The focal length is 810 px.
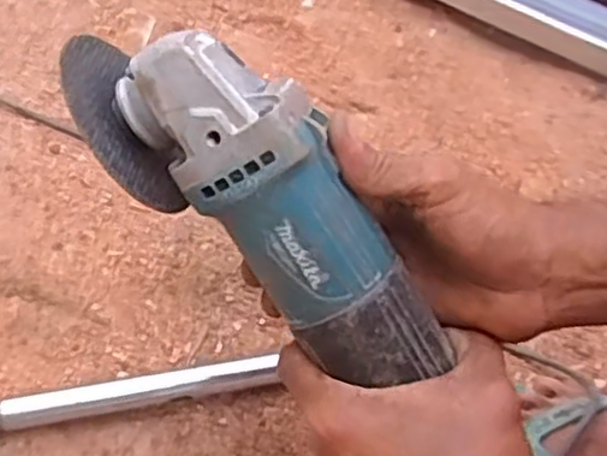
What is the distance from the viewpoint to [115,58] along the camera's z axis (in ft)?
1.306

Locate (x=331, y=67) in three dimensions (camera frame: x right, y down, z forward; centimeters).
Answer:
(3.0, -18.2, 91.0)

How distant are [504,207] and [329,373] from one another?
113 millimetres

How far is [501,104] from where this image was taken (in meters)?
0.876

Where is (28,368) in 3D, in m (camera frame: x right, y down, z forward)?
(-0.227, 0.115, 0.656)

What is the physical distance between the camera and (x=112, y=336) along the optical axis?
2.261ft

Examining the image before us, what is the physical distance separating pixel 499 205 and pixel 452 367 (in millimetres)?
80

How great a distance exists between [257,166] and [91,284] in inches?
16.74

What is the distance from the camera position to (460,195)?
36.6 centimetres

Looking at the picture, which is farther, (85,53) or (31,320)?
(31,320)

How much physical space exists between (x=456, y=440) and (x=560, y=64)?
658 mm

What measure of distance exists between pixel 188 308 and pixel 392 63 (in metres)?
0.386

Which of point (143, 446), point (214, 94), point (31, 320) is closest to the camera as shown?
point (214, 94)

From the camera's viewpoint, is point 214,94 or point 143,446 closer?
point 214,94

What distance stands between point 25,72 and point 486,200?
654mm

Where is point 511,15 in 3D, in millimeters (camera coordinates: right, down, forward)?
(235, -242, 921)

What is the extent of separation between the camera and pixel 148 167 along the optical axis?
0.372m

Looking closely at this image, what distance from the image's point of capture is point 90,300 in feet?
2.346

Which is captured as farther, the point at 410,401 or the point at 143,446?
the point at 143,446

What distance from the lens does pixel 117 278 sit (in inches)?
29.08

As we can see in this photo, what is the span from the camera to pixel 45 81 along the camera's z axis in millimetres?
870

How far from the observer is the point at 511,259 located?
0.373 metres

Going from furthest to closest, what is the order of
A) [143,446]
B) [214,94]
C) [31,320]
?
1. [31,320]
2. [143,446]
3. [214,94]
